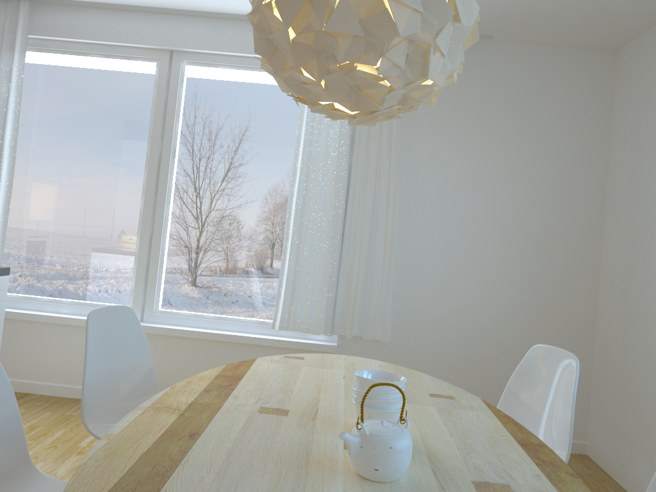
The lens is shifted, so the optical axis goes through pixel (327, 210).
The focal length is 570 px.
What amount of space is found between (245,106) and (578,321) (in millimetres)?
2705

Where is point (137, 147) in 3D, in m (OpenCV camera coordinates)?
(-1.35, -0.44, 4.02)

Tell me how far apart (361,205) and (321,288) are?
612 mm

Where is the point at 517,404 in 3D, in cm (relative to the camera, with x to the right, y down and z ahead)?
(81, 83, 241)

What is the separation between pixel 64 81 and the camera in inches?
160

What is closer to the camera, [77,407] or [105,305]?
[77,407]

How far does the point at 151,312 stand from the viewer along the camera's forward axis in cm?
393

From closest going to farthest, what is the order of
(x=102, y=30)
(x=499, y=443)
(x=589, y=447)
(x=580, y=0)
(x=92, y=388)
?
(x=499, y=443)
(x=92, y=388)
(x=580, y=0)
(x=589, y=447)
(x=102, y=30)

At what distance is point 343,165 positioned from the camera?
12.4 feet

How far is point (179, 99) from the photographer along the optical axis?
4.01 m

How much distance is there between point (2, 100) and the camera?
3.93 metres

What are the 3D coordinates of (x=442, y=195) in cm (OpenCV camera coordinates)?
(78, -10, 384)

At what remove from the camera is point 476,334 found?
3793 mm

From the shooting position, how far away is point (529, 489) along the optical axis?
4.31ft

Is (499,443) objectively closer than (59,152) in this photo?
Yes

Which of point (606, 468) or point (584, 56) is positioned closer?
point (606, 468)

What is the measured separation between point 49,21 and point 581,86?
146 inches

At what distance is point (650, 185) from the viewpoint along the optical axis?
3257 mm

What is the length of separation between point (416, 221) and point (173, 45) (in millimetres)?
2073

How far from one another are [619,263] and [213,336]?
2.65m

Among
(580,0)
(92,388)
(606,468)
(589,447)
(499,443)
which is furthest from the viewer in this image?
(589,447)

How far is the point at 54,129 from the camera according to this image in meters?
4.05

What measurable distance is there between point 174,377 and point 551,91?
3.21 meters
